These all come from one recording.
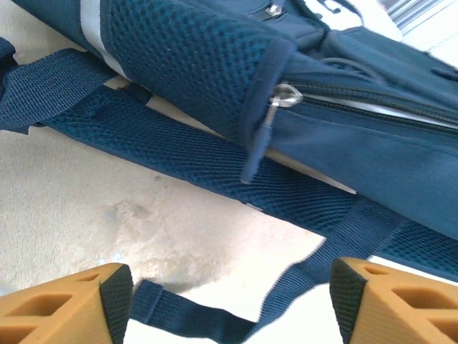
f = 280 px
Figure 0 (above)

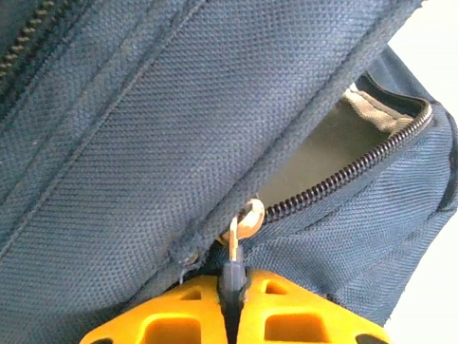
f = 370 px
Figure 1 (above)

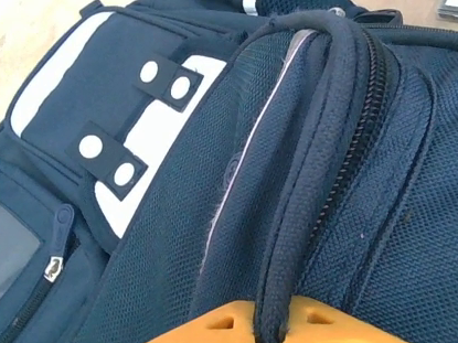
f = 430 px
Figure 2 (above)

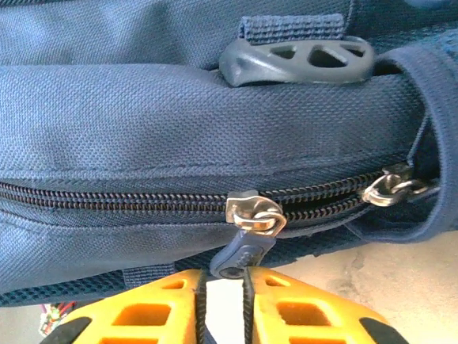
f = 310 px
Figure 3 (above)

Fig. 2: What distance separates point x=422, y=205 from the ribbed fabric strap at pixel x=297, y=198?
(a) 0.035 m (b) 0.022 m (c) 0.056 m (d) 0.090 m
a
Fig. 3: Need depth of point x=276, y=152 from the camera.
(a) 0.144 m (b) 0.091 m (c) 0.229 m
b
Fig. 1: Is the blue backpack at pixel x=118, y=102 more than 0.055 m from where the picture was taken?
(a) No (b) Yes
b
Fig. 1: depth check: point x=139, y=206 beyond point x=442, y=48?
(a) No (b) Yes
a
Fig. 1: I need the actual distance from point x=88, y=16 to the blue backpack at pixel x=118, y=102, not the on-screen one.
0.016 m
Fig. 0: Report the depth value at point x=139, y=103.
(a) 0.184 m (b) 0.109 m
a
